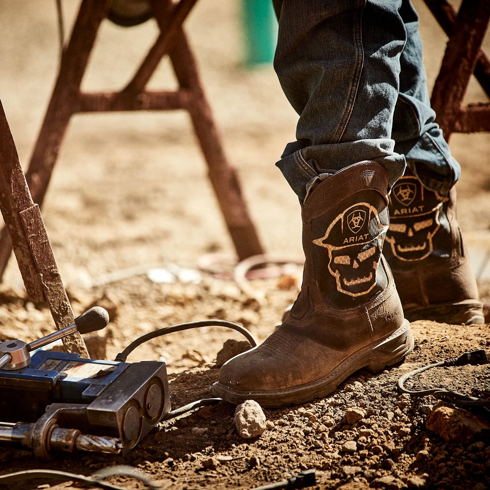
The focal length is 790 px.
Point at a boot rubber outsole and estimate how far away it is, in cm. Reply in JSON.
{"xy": [334, 377], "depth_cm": 111.9}
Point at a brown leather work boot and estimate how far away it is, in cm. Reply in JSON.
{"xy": [330, 300], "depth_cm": 112.6}
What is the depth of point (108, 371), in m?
1.036
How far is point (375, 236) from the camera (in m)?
1.135
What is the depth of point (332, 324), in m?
1.127
